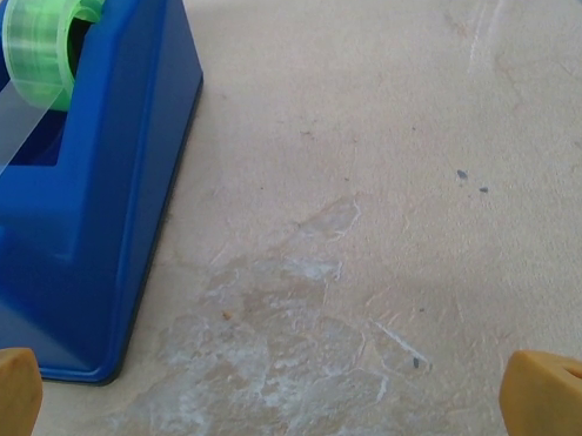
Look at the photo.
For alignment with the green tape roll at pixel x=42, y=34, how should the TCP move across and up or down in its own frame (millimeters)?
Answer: 69 mm left and 56 mm up
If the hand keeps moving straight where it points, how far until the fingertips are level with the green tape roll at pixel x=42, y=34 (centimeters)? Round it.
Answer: about 8 cm
